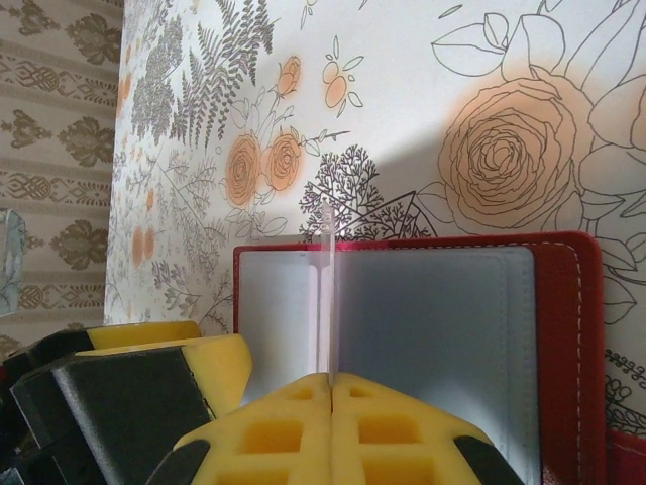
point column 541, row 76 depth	9.5 cm
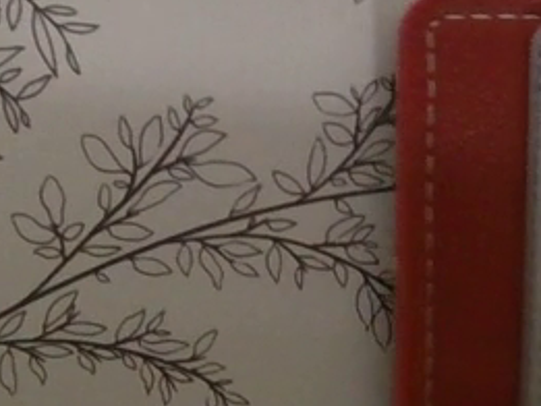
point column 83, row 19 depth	9.2 cm
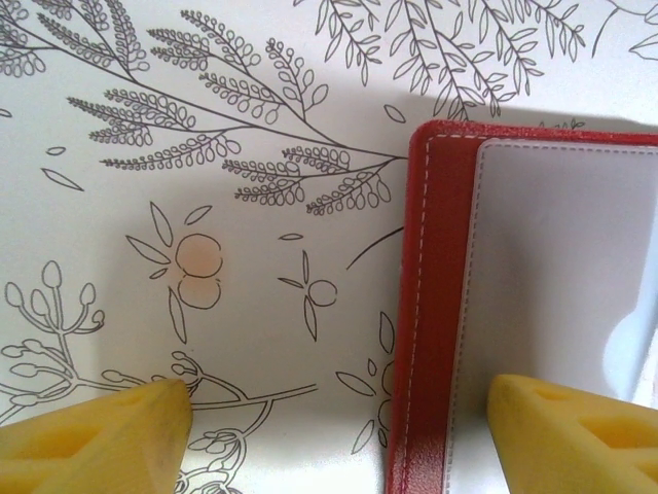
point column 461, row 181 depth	8.5 cm
